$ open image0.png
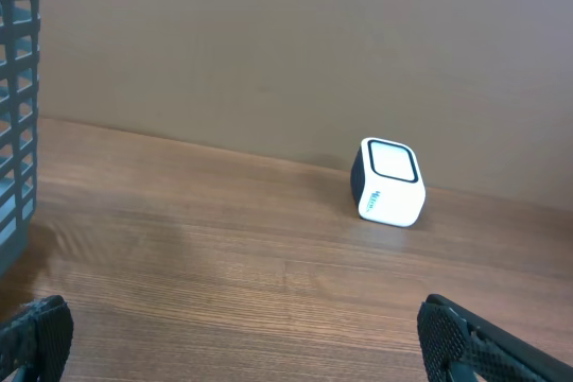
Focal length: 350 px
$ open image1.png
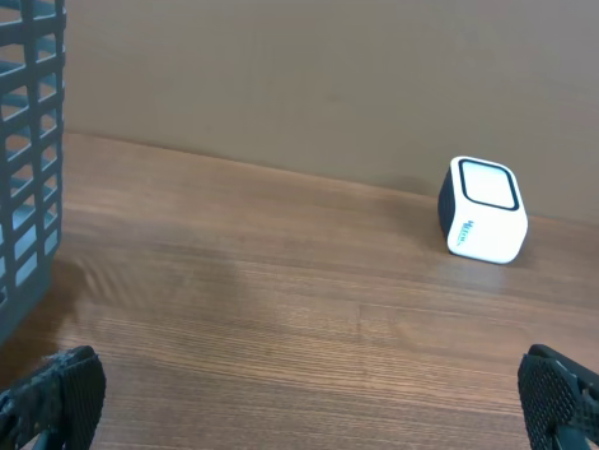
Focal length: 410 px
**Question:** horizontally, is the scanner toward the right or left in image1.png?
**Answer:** right

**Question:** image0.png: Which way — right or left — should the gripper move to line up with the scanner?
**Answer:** right

